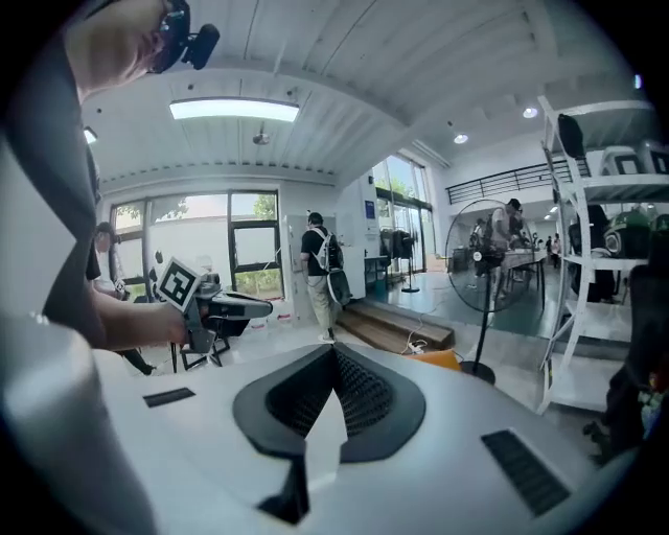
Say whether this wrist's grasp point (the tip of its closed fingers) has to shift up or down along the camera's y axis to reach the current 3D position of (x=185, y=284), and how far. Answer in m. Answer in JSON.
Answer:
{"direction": "up", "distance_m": 0.024}

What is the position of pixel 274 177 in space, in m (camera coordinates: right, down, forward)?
(-1.125, -1.720, 2.710)

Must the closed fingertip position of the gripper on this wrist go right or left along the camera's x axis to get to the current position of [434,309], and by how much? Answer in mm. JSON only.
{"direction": "right", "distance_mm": 1441}

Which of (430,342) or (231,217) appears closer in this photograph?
(430,342)

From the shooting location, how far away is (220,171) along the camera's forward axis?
222.1 cm

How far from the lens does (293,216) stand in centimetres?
251.8

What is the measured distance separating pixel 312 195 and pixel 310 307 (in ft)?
7.483

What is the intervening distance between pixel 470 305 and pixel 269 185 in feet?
13.150

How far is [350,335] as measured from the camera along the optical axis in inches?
86.19

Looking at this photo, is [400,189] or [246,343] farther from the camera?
[400,189]

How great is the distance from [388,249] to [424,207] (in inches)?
135.82

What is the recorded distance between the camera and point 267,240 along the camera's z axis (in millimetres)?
3111

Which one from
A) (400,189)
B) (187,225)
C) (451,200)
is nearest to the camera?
(187,225)

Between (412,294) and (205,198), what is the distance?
4.472 meters

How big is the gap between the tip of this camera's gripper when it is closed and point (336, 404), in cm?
152.1

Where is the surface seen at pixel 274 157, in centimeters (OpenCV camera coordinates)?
(-103.8, -194.0, 239.1)

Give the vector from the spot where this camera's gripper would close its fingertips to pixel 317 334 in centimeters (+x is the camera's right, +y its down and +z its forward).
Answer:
(-23.7, 101.0, 223.2)

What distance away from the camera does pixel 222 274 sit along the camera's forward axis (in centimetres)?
263.8

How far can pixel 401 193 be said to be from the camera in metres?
4.947

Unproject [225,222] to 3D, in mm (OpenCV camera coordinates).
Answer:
(-2081, -861, 2663)

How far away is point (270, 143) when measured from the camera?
6.577 ft

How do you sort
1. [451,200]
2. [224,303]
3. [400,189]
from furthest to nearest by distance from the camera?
[451,200] > [400,189] > [224,303]

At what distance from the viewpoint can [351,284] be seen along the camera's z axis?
2973mm

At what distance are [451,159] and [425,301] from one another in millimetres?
7405

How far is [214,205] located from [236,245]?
0.909 metres

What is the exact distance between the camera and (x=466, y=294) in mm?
2197

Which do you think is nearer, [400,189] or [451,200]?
[400,189]
